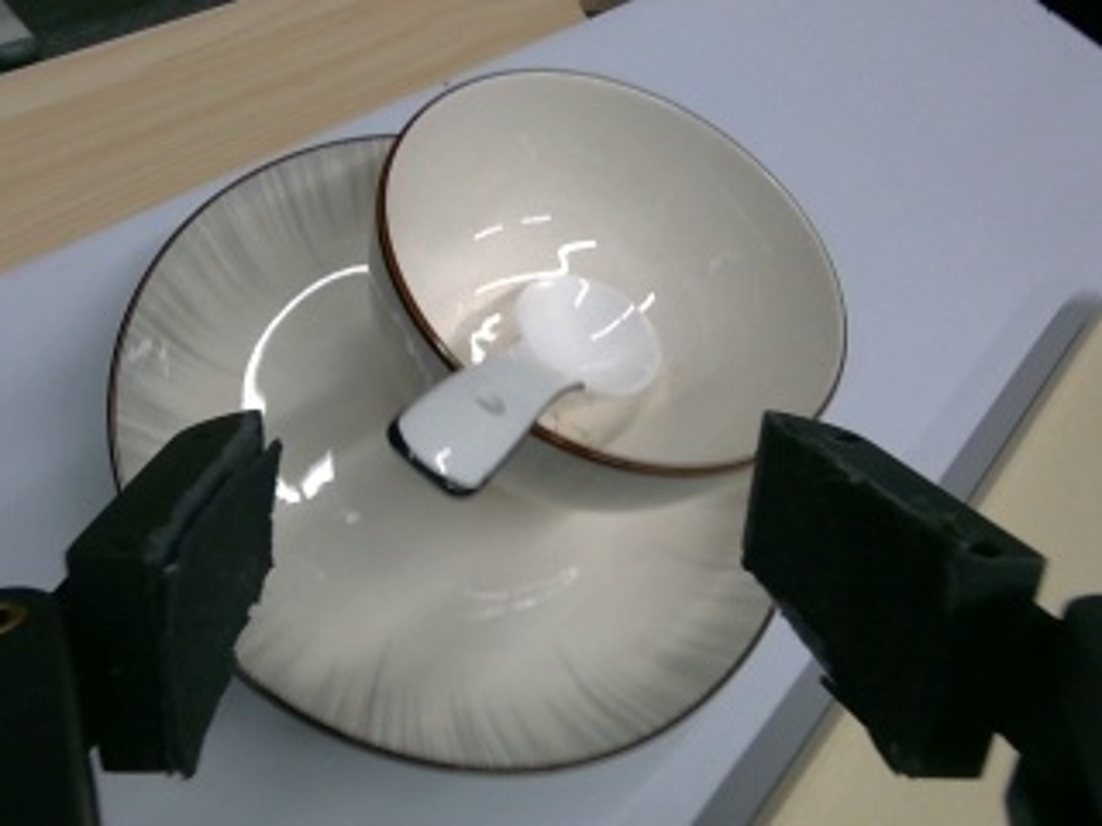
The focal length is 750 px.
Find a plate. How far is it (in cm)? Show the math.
Location: (490, 631)
Edge pixels: (160, 259), (659, 729)
Apparent span = √((659 − 160)² + (729 − 259)²) = 685 px
Real span ≈ 16.4 cm
Depth = focal length × real span / apparent span = 750 × 16.4 / 685 = 18.0 cm
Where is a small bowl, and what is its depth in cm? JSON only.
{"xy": [552, 177], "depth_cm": 20.4}
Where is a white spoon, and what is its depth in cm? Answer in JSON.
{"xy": [466, 428], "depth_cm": 12.0}
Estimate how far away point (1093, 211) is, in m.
0.370
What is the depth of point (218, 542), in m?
0.078
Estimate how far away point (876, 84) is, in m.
0.379
